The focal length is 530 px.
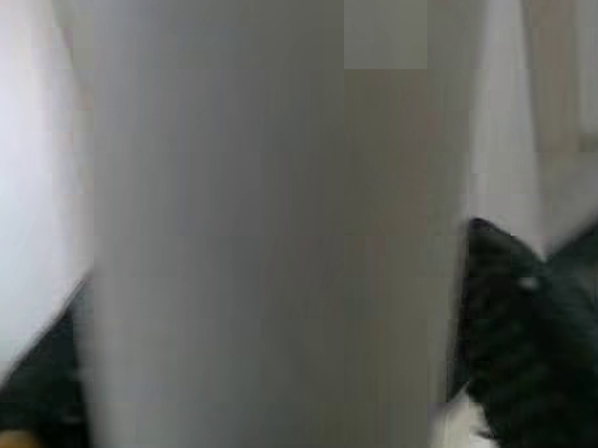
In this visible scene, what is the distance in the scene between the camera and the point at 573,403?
0.066 metres

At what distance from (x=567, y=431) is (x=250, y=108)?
0.055 meters

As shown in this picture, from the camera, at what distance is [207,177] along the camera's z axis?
45mm

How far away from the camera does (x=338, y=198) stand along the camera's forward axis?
48 millimetres

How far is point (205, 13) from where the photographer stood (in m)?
0.042

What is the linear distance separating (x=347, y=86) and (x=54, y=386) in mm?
44

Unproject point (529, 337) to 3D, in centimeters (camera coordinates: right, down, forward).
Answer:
(2.8, 1.4, 6.6)

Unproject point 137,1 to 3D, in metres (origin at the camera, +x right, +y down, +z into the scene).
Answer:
(-0.014, -0.020, 0.045)

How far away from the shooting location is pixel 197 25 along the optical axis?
42 mm

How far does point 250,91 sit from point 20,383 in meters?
0.040

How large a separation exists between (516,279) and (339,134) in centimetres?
3.7

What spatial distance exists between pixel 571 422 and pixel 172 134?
0.189 ft

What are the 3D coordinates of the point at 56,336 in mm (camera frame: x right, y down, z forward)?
(-29, 13, 61)

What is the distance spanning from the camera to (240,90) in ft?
0.140

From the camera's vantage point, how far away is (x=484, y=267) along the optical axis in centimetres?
7.4

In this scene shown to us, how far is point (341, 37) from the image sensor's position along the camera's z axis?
4.5cm

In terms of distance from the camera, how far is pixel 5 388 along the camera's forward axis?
2.24 inches
